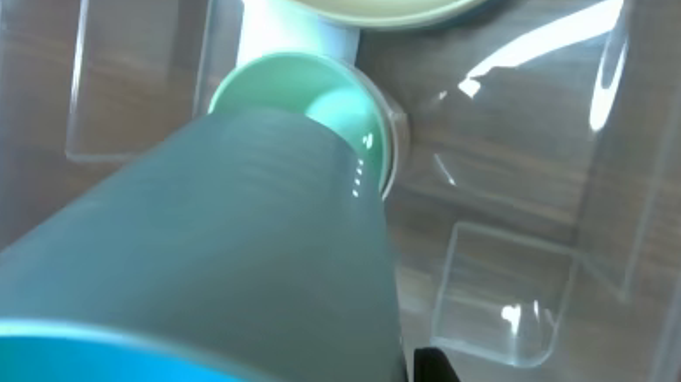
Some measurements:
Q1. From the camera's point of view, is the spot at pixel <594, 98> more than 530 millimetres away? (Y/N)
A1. N

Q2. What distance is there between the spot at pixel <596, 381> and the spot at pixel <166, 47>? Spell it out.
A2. Three hundred twenty-five millimetres

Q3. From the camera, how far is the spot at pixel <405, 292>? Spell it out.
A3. Three hundred thirty-nine millimetres

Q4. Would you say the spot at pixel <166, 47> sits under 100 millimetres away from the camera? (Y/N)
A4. N

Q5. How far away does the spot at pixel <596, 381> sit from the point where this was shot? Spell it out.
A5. Three hundred fifteen millimetres

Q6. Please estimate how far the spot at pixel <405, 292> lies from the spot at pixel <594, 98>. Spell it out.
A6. One hundred fifty-four millimetres

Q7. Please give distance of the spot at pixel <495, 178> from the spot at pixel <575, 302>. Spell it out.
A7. Eighty-four millimetres

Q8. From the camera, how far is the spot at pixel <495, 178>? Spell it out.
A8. Three hundred thirteen millimetres

